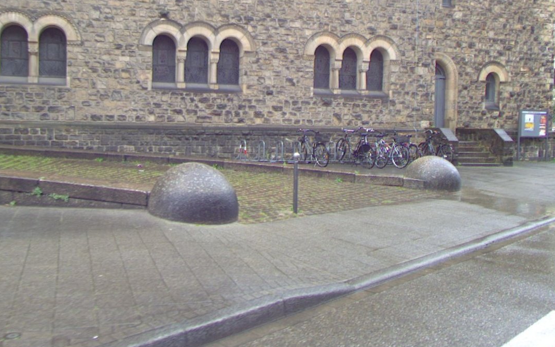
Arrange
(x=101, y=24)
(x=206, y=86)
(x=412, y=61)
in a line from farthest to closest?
(x=412, y=61) > (x=206, y=86) > (x=101, y=24)

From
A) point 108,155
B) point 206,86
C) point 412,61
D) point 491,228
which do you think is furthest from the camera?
point 412,61

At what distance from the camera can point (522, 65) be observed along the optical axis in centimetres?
2133

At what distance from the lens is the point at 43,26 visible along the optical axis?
13543 millimetres

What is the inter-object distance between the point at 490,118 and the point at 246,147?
10832 millimetres

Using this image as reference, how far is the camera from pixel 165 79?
15.3m

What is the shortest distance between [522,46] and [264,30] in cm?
1131

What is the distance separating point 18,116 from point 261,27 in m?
7.66

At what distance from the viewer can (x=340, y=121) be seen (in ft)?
56.7

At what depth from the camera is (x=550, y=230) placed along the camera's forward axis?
8307 mm

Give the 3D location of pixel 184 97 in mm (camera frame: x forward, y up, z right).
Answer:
(15183, 2199, -2799)

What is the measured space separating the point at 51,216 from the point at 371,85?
1352 centimetres

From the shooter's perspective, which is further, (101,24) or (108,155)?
(101,24)

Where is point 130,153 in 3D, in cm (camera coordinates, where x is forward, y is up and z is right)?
(1242, 45, -363)

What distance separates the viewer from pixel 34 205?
23.3 feet

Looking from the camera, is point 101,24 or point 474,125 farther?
point 474,125

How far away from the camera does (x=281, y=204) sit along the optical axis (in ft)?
28.4

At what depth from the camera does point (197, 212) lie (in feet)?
22.1

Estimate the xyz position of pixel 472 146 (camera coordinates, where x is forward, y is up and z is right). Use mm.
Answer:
(18809, 961, 6700)

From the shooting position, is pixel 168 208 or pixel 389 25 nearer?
pixel 168 208

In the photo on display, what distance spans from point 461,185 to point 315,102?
5882mm

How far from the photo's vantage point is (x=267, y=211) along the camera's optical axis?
8007 mm

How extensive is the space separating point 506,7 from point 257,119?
11.6m
